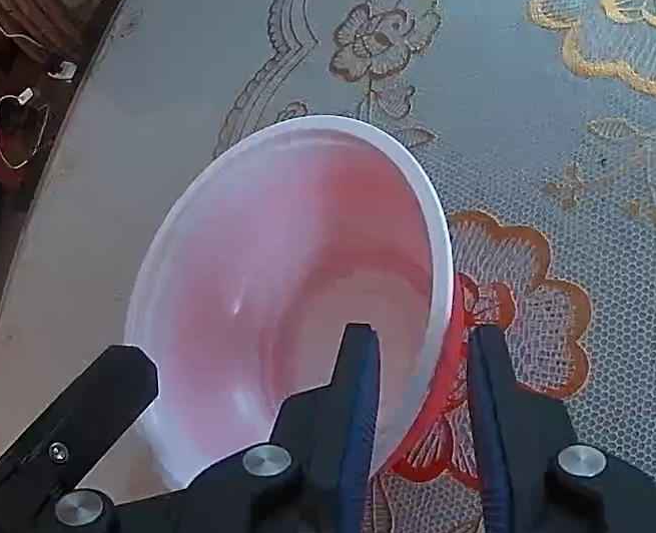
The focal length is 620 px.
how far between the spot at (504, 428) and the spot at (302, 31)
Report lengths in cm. 24.1 cm.
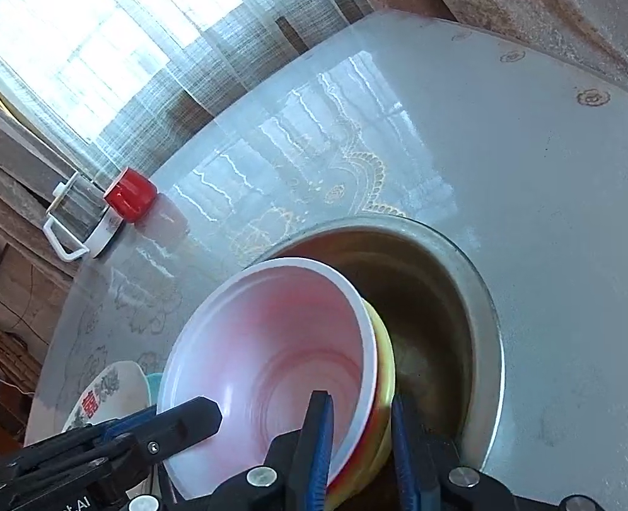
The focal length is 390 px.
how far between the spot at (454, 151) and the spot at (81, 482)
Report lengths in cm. 28.6 cm.
